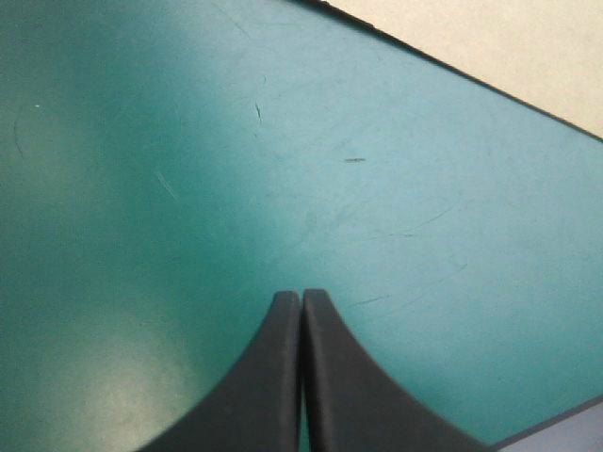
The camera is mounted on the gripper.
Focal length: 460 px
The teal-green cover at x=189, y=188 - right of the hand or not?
no
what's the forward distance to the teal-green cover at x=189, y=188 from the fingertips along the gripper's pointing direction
105 millimetres
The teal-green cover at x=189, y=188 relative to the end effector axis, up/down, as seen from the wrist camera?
up 1 millimetre
